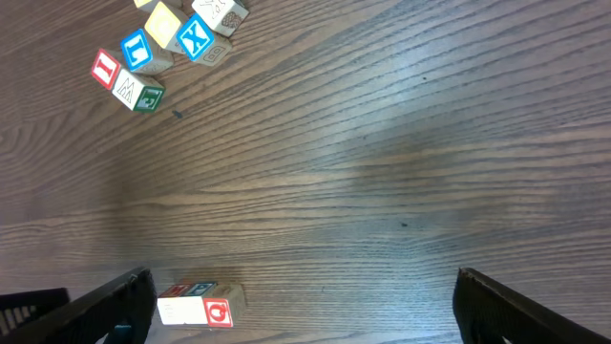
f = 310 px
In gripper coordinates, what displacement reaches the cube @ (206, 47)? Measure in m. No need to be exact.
Using the gripper's own axes, the move from the fingertips to the cube @ (206, 47) is 0.08 m to the left, 0.06 m up and 0.21 m forward.

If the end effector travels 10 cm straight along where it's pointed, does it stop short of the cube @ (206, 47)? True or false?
True.

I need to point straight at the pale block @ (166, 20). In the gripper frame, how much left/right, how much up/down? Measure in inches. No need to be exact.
You'd move 5 in to the left and 3 in up.

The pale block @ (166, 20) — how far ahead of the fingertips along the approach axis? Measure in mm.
About 229 mm.

